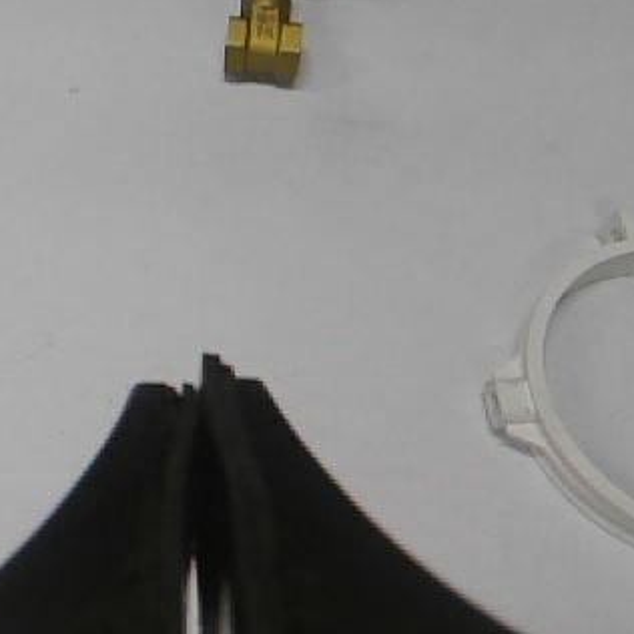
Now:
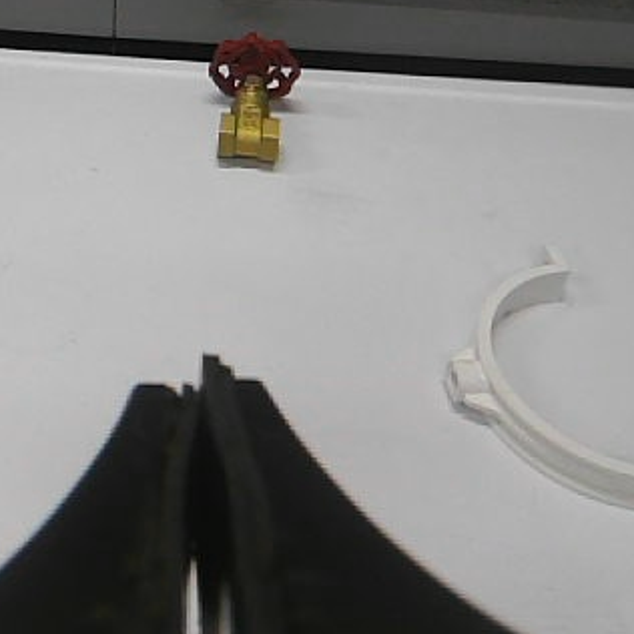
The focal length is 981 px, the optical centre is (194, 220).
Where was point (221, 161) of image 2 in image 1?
[230, 78]
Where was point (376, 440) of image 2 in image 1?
[400, 476]
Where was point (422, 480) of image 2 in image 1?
[451, 530]
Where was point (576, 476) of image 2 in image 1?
[631, 531]
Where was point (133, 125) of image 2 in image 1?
[122, 19]
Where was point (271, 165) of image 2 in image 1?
[290, 82]
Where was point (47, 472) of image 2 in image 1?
[20, 527]
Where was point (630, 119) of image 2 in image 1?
out of view
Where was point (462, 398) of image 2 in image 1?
[503, 426]
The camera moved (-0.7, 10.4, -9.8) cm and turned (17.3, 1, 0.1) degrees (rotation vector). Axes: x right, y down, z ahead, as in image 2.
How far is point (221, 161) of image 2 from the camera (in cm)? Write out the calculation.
Match in image 1: (230, 78)
Lens distortion: small
Without the rotation = (230, 78) rotated by (-17.3, -1, -0.1) degrees = (213, 376)
Shift in y = 376 − 161 = 215 px
Pixels from centre = 376 − 220 = 156 px
Depth = (focal length × move down − pixels from centre × move ahead) ÷ shift = (981 × 10.4 − 156 × (-9.8)) ÷ 215 = (10202.4 − (-1528.8)) ÷ 215 = 11731.2 ÷ 215 = 54.6 cm
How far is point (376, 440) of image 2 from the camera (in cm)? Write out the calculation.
Match in image 1: (400, 476)
Lens distortion: small
Without the rotation = (400, 476) rotated by (-17.3, -1, -0.1) degrees = (410, 829)
Shift in y = 829 − 440 = 389 px
Pixels from centre = 829 − 220 = 609 px
Depth = (focal length × move down − pixels from centre × move ahead) ÷ shift = (981 × 10.4 − 609 × (-9.8)) ÷ 389 = (10202.4 − (-5968.2)) ÷ 389 = 16170.6 ÷ 389 = 41.6 cm
